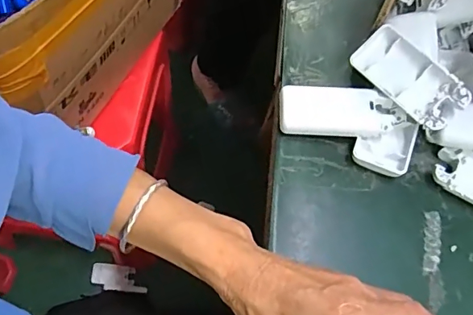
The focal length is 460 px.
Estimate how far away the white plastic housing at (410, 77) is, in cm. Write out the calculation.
Endpoints: (365, 41), (453, 114)
Physical size ≈ 9.4 cm
Apparent size = √((453 - 365)² + (114 - 41)²) = 114 px
Depth = focal length × physical size / apparent size = 460 × 9.4 / 114 = 37.9 cm
